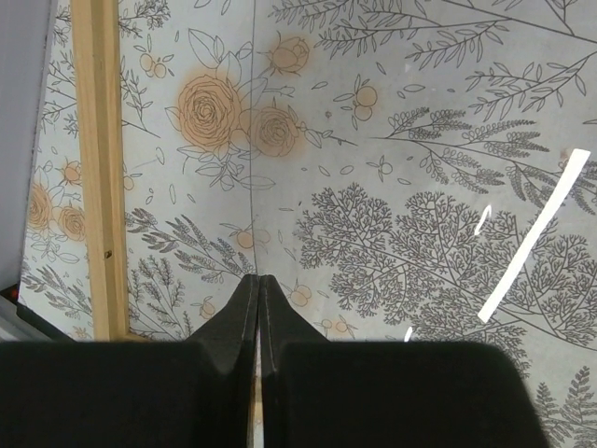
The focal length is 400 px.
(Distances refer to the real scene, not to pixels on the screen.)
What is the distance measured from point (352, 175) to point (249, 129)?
0.062 meters

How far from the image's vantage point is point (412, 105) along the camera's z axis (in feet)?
0.638

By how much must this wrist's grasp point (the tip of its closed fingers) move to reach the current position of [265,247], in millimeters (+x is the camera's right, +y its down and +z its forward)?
(-6, -6, 92)

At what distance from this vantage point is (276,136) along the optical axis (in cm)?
21.8

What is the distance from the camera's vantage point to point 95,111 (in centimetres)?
23.3

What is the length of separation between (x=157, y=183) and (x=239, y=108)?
2.95 inches

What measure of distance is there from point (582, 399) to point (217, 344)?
8.59 inches

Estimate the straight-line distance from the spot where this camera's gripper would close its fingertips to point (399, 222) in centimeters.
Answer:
9.4

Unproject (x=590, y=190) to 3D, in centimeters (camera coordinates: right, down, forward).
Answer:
(12.7, -1.4, 18.4)

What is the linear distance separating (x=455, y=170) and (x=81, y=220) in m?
0.247

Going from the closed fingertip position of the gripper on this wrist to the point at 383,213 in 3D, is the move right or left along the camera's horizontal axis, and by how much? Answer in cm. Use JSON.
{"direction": "right", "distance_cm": 5.8}

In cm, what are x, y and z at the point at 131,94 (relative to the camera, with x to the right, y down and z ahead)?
(-10.2, -7.9, 23.7)

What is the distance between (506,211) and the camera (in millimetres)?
196

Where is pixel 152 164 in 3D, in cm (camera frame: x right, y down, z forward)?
(-9.2, -3.7, 24.7)

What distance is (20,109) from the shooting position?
0.291 m

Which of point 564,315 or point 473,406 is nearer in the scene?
point 473,406

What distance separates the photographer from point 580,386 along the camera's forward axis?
0.210 m

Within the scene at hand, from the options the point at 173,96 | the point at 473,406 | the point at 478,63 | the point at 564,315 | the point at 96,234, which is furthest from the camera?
the point at 96,234

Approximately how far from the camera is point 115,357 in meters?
0.032

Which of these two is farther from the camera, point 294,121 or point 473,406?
point 294,121

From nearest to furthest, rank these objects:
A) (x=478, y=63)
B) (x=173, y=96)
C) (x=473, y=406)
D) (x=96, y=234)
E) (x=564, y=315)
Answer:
1. (x=473, y=406)
2. (x=478, y=63)
3. (x=564, y=315)
4. (x=173, y=96)
5. (x=96, y=234)

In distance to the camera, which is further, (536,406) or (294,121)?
(294,121)

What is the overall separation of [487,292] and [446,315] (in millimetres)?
24

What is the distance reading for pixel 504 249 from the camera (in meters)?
0.201

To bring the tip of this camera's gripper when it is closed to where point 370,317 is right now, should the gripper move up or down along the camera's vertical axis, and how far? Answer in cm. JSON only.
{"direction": "down", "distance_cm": 3.3}

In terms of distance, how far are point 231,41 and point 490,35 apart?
123 millimetres

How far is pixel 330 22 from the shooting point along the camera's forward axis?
0.194m
